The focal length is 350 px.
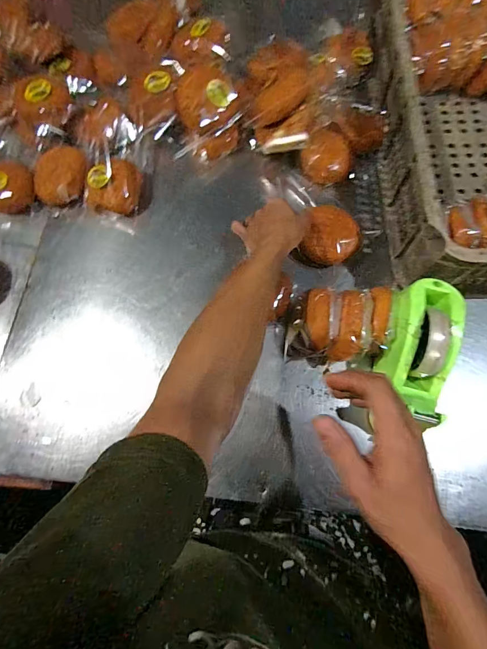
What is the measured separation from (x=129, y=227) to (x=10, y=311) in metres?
0.228

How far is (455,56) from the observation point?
0.572 metres

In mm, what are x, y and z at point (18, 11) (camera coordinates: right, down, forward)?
(-421, -588, 661)

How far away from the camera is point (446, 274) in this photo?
1.496 ft

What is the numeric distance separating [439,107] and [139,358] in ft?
2.274

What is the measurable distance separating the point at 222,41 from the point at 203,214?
1.005ft

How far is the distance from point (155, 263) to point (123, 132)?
243 mm

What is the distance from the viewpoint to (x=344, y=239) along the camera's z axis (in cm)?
52.9

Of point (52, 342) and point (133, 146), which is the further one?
point (133, 146)

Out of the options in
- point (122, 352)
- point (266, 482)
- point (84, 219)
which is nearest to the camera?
point (266, 482)

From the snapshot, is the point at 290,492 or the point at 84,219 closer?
the point at 290,492

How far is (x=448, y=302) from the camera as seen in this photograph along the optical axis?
420 millimetres

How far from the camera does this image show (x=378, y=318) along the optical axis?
44.0cm

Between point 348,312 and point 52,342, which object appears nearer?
point 348,312

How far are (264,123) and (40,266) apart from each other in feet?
1.473

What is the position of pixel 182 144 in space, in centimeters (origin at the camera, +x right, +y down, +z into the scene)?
(-10.5, -31.1, 59.9)

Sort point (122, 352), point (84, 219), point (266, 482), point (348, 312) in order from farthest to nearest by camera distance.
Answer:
point (84, 219) > point (122, 352) > point (266, 482) > point (348, 312)

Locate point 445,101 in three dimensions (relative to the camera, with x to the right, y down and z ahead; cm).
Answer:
(37.3, -40.9, 61.1)

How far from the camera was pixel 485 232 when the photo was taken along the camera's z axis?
17.56 inches

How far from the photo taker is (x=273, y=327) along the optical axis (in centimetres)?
51.4

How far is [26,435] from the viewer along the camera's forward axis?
51.1 cm

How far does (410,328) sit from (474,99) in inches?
20.10

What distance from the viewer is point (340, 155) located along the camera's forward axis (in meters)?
0.577
